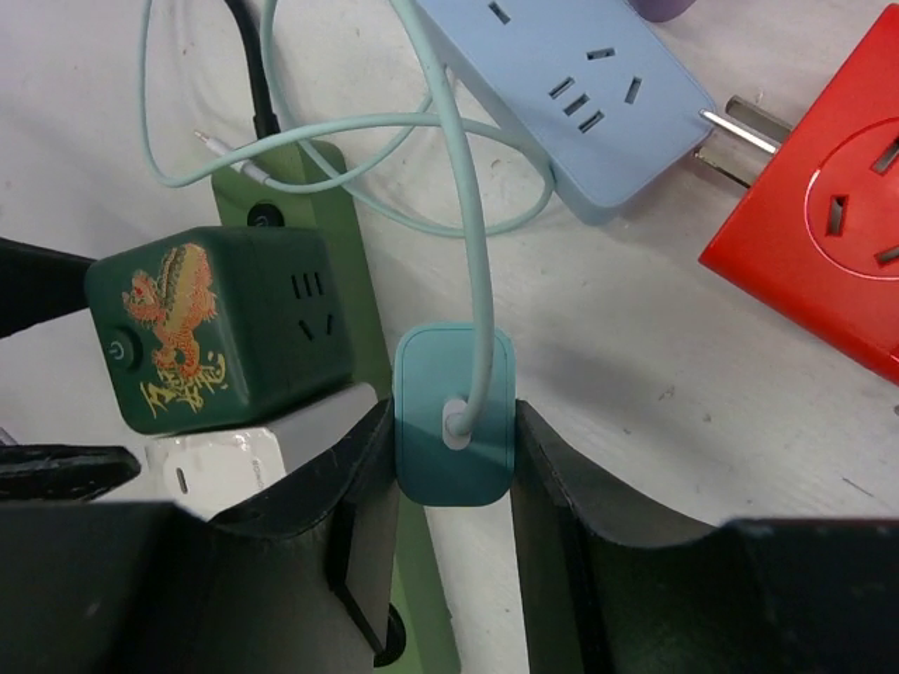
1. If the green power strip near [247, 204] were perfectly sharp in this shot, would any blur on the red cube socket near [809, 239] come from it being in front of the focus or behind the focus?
in front of the focus
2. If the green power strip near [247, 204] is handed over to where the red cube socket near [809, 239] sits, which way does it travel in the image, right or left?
right
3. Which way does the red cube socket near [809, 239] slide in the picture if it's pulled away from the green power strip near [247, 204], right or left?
right
